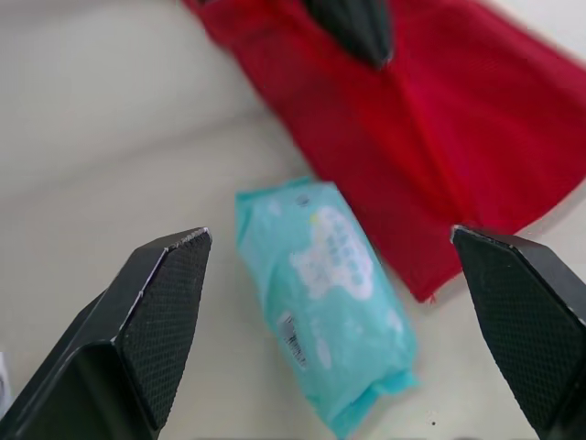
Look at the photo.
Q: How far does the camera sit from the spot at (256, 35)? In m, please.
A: 0.216 meters
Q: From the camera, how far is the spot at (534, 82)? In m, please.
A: 0.205 meters
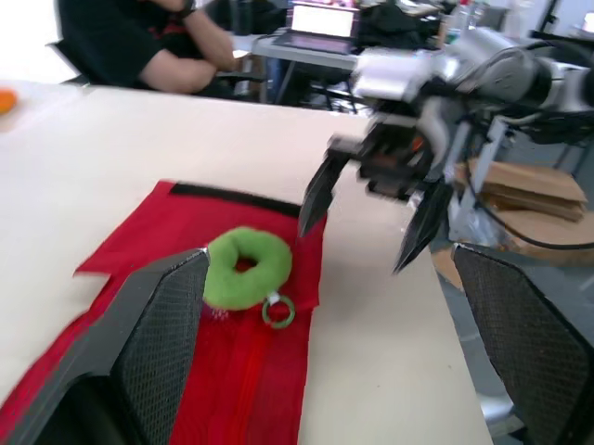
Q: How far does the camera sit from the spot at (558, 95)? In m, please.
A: 0.332 meters
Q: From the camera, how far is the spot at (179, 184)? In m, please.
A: 0.417 meters
